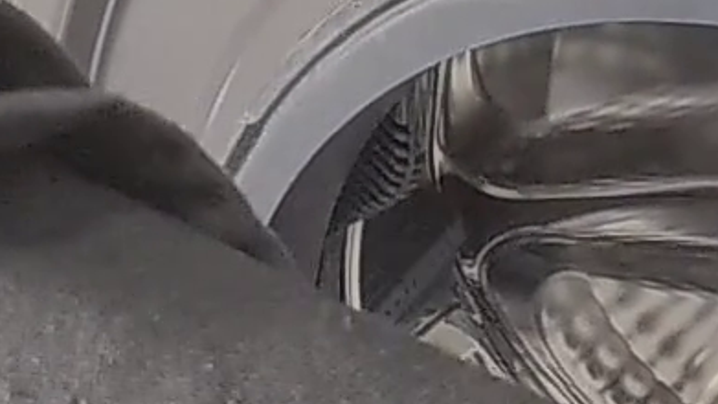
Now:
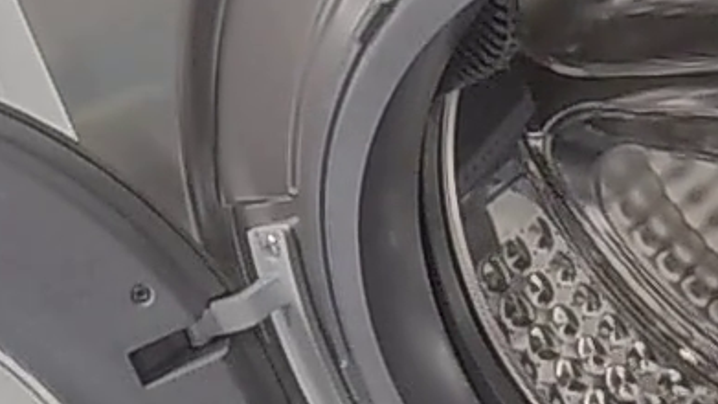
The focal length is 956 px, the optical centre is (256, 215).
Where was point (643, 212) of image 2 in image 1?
[588, 342]
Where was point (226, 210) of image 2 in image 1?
hidden
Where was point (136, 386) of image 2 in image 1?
out of view
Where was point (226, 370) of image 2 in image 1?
out of view
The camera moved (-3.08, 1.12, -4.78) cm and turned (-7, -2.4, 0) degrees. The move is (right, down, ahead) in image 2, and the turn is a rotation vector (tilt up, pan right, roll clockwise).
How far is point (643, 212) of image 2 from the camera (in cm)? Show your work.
Match in image 1: (588, 342)
Lens distortion: too large to triangulate
Depth by eye ≈ 58.7 cm
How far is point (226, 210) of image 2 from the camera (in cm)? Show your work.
Match in image 1: hidden, so can't triangulate
Depth by eye ≈ 42.1 cm
